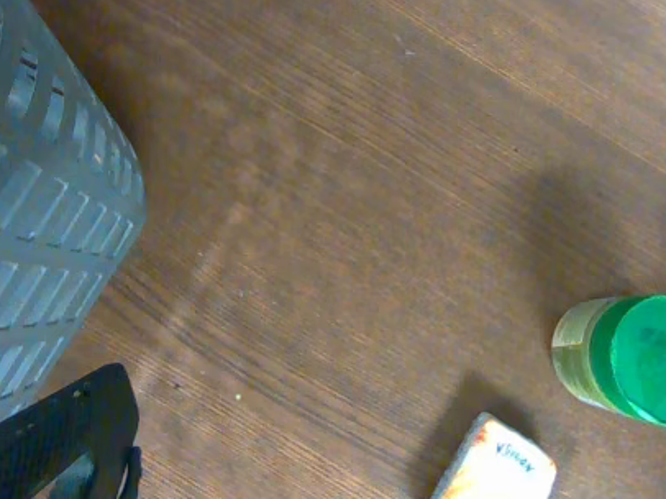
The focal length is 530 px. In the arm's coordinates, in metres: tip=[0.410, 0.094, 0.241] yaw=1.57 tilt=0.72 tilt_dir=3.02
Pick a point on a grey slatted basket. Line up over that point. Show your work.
Grey slatted basket: pixel (13, 204)
Spot straight below the gripper: (359, 357)
Offset right in the image ≈ -0.126 m
Offset up in the image ≈ 0.054 m
Image right, in the arm's axes = (cos(yaw), sin(yaw)) = (cos(1.57), sin(1.57)) = (0.001, 1.000)
Image up, in the arm's axes = (-sin(yaw), cos(yaw)) = (-1.000, 0.001)
Move = offset right × image right + offset up × image up = -0.126 × (0.001, 1.000) + 0.054 × (-1.000, 0.001) = (-0.054, -0.126) m
Goal = tip + move = (0.410, 0.094) + (-0.054, -0.126) = (0.356, -0.032) m
Distance to move = √((-0.054)² + (-0.126)²) = 0.137 m
Lined up before moving (within 0.02 m)? 0.137 ≥ 0.02, so no
